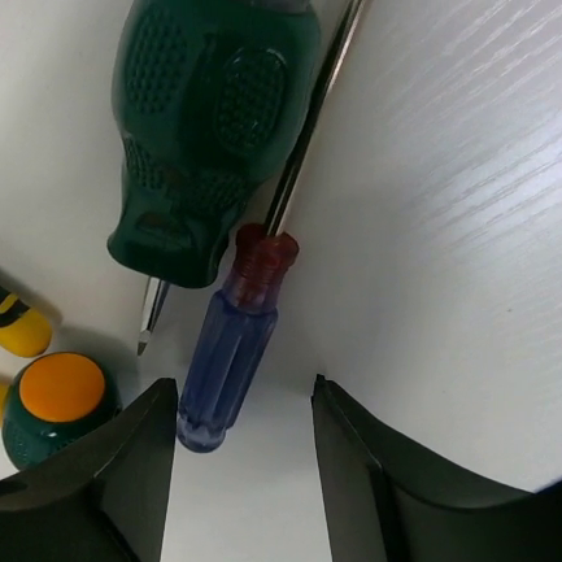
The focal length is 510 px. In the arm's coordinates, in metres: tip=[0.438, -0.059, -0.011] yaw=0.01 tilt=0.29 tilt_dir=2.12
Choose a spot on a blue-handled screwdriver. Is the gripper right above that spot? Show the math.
Blue-handled screwdriver: pixel (225, 358)
Where the gripper would land: (243, 388)
Gap right in the picture ~ -0.004 m
Gap up in the picture ~ 0.019 m
Picture right, in the arm's axes = (cos(yaw), sin(yaw)) = (cos(0.01), sin(0.01)) = (1.000, 0.010)
Picture up, in the arm's axes = (-sin(yaw), cos(yaw)) = (-0.010, 1.000)
Move = gap right * picture right + gap up * picture up = -0.004 * (1.000, 0.010) + 0.019 * (-0.010, 1.000) = (-0.004, 0.019) m
New position = tip + move = (0.438, -0.059) + (-0.004, 0.019) = (0.434, -0.040) m
Length of the move = sqrt((-0.004)**2 + 0.019**2) = 0.019 m
Lined up (within 0.02 m)? 0.019 < 0.02, so yes
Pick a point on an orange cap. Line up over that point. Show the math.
Orange cap: pixel (60, 393)
Where the gripper would land: (243, 388)
Gap right in the picture ~ -0.047 m
Gap up in the picture ~ 0.008 m
Picture right, in the arm's axes = (cos(yaw), sin(yaw)) = (cos(0.01), sin(0.01)) = (1.000, 0.010)
Picture up, in the arm's axes = (-sin(yaw), cos(yaw)) = (-0.010, 1.000)
Move = gap right * picture right + gap up * picture up = -0.047 * (1.000, 0.010) + 0.008 * (-0.010, 1.000) = (-0.047, 0.008) m
New position = tip + move = (0.438, -0.059) + (-0.047, 0.008) = (0.391, -0.051) m
Length of the move = sqrt((-0.047)**2 + 0.008**2) = 0.048 m
Lined up before the move (within 0.02 m)? 0.048 >= 0.02, so no
